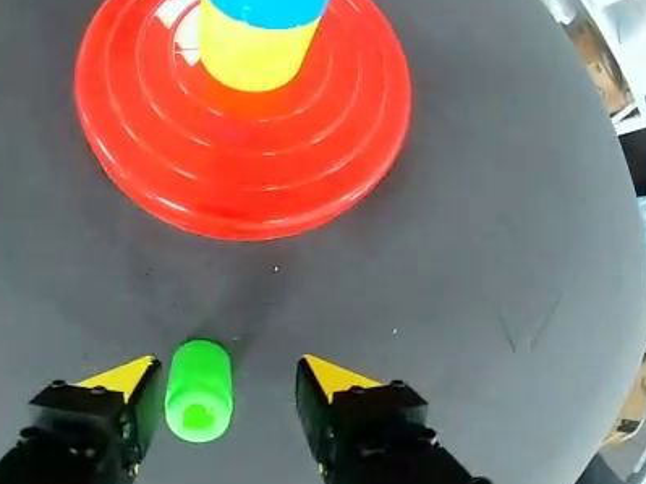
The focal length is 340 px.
<question>Camera distance of pixel column 248, row 46 in inches? Reply in plain English.</question>
<answer>Somewhere near 4.0 inches.</answer>
<question>Checking: how far is pixel column 114, row 161 from my camera right now in inches? Reply in plain English.</question>
<answer>Looks like 4.6 inches.</answer>
<question>Pick the nearer of pixel column 476, row 293 and pixel column 277, row 347. Reply in plain English.</question>
<answer>Looks like pixel column 277, row 347.</answer>
<question>What is the depth value of pixel column 376, row 140 in inches? Reply in plain English.</question>
<answer>6.0 inches or so.</answer>
<question>what is distance of pixel column 308, row 309 to the camera
Report lengths in inches. Reply in plain English.</question>
<answer>I'd estimate 6.5 inches.</answer>
<question>Straight-line distance, pixel column 277, row 347 to pixel column 308, row 309 in inches? Reply in plain English.</question>
<answer>roughly 0.9 inches</answer>
<question>Pixel column 23, row 57 — depth in inches? Reply in plain English.</question>
<answer>Looks like 4.5 inches.</answer>
